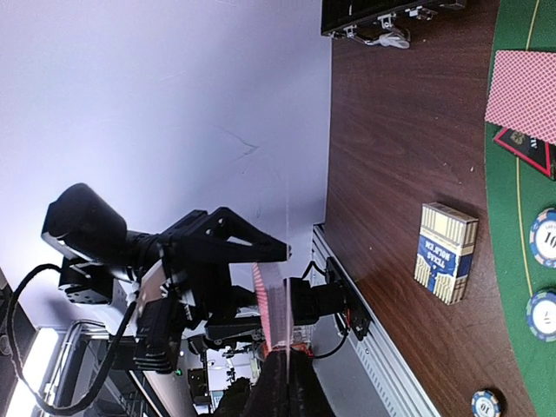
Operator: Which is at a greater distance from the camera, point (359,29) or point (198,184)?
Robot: point (198,184)
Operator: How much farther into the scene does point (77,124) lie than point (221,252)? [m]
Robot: 0.288 m
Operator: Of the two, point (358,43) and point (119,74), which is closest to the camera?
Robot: point (358,43)
